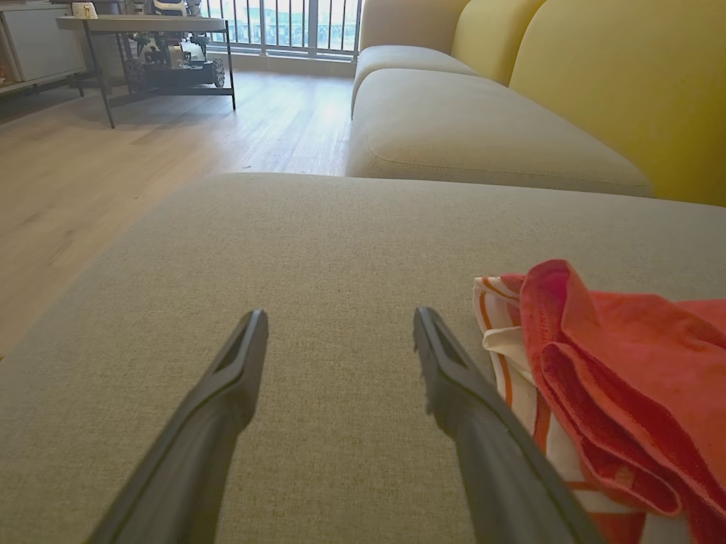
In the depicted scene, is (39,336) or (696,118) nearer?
(39,336)

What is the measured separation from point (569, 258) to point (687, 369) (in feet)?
0.49

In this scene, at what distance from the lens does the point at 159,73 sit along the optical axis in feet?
7.43

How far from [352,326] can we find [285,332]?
4.4 cm

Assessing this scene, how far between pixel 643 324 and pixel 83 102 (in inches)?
112.23

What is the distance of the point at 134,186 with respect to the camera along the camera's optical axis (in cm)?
126.9

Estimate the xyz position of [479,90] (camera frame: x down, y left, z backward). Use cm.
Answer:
(-55.6, -35.6, -113.4)

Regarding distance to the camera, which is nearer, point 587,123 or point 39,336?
point 39,336

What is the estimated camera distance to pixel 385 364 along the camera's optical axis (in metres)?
0.23

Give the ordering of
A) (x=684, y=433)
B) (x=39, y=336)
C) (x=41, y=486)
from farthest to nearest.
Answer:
(x=39, y=336), (x=41, y=486), (x=684, y=433)

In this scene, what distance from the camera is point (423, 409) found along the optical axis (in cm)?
20.5

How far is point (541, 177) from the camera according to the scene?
2.229 ft

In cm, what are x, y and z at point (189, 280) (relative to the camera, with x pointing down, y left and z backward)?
(0.7, 13.5, -27.9)

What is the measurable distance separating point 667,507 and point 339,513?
125 mm

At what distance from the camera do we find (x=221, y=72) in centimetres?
251.1

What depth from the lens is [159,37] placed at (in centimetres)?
232.8

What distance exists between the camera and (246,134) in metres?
1.79

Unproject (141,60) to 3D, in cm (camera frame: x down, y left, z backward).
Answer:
(-140.1, 146.0, -227.4)

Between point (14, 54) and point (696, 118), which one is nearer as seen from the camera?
point (696, 118)

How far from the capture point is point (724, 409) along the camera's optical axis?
0.547 feet

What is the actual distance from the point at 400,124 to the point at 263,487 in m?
0.74

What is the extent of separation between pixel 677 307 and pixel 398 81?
1149 mm

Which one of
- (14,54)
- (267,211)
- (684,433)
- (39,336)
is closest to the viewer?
(684,433)
